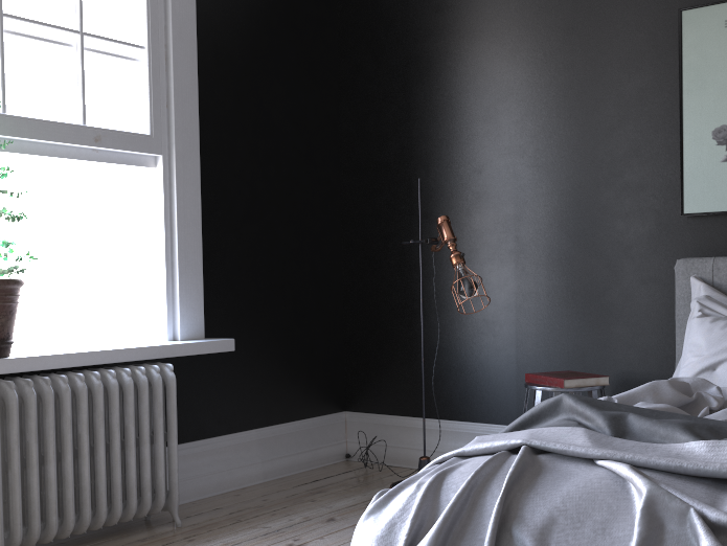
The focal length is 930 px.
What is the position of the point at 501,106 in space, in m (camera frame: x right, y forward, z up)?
(0.82, 5.56, 0.99)

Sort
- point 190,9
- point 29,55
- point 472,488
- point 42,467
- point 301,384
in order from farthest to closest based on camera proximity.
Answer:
point 301,384 → point 190,9 → point 29,55 → point 42,467 → point 472,488

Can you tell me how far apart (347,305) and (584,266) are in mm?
1731

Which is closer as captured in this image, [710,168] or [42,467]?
[42,467]

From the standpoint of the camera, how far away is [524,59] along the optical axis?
17.9ft

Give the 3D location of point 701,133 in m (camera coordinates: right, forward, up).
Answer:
(1.74, 4.80, 0.72)

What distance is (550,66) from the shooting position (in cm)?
537

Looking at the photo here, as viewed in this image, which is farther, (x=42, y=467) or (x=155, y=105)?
(x=155, y=105)

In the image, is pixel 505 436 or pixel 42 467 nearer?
pixel 505 436

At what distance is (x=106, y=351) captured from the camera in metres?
4.41

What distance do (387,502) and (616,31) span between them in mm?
3316

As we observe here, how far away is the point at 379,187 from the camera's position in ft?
20.1

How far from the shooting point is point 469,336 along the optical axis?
5.70m

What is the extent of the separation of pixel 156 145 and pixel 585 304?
99.0 inches

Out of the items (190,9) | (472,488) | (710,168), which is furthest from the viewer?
(190,9)

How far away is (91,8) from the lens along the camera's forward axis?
4661 mm

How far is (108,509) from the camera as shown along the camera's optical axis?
4.37 m

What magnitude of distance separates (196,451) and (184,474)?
0.15m

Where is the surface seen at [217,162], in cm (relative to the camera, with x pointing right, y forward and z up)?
(-85, 542, 64)

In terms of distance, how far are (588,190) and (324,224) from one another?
180cm

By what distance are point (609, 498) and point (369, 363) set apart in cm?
378

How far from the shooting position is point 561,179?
5.33 m

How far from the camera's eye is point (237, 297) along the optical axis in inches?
218
